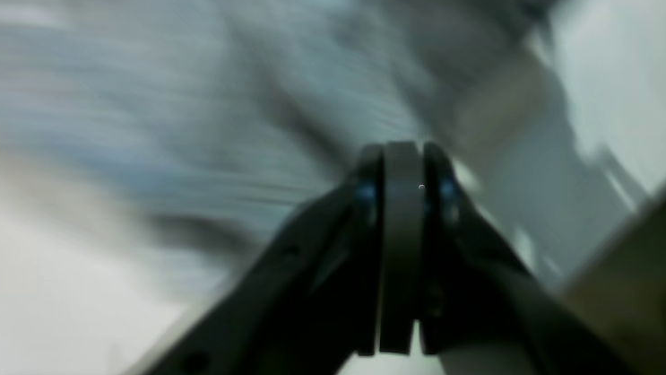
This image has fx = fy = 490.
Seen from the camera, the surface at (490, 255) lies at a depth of 0.081 m.
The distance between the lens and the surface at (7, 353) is 0.168 m.
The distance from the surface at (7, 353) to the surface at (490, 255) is 0.161 m.
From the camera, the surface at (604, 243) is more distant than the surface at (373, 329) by 0.130 m.
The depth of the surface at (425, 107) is 0.202 m.
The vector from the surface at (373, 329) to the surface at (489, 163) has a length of 0.130 m.
